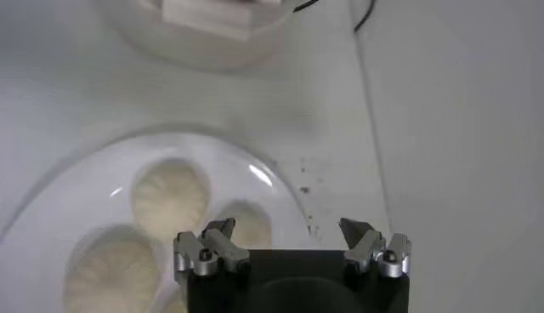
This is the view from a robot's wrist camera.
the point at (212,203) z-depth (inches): 13.0
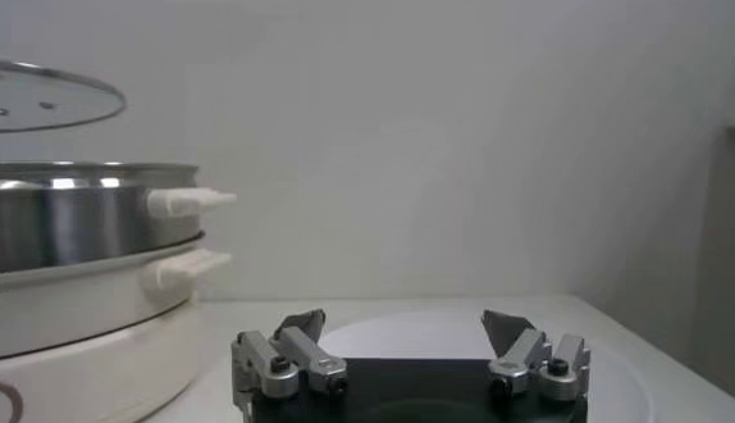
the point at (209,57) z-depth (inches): 27.4
